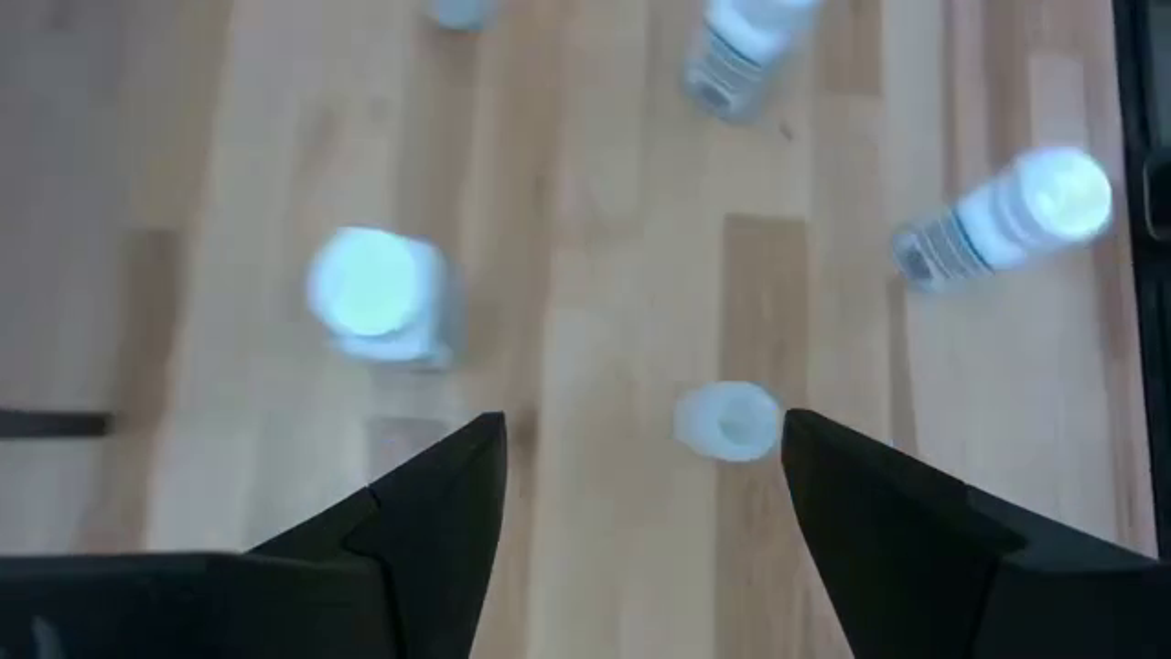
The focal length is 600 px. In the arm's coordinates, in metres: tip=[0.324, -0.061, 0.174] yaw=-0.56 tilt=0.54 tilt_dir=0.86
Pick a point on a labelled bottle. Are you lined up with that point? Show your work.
Labelled bottle: pixel (385, 293)
Going straight down, the gripper lands at: (580, 445)
Gap right in the image ≈ -0.074 m
Gap up in the image ≈ 0.052 m
Image right, in the arm's axes = (cos(yaw), sin(yaw)) = (cos(-0.56), sin(-0.56)) = (0.847, -0.531)
Image up, in the arm's axes = (-sin(yaw), cos(yaw)) = (0.531, 0.847)
Move = gap right × image right + gap up × image up = -0.074 × (0.847, -0.531) + 0.052 × (0.531, 0.847) = (-0.035, 0.083) m
New position = tip + move = (0.324, -0.061) + (-0.035, 0.083) = (0.289, 0.022) m
Distance to move = √((-0.035)² + 0.083²) = 0.090 m
Lined up (within 0.02 m)? 0.090 ≥ 0.02, so no
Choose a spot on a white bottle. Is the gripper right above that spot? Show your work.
White bottle: pixel (1034, 211)
Going straight down, the gripper lands at: (580, 445)
Gap right in the image ≈ 0.175 m
Gap up in the image ≈ 0.090 m
Image right, in the arm's axes = (cos(yaw), sin(yaw)) = (cos(-0.56), sin(-0.56)) = (0.847, -0.531)
Image up, in the arm's axes = (-sin(yaw), cos(yaw)) = (0.531, 0.847)
Move = gap right × image right + gap up × image up = 0.175 × (0.847, -0.531) + 0.090 × (0.531, 0.847) = (0.196, -0.017) m
New position = tip + move = (0.324, -0.061) + (0.196, -0.017) = (0.520, -0.078) m
Distance to move = √(0.196² + (-0.017)²) = 0.197 m
Lined up (within 0.02 m)? 0.197 ≥ 0.02, so no
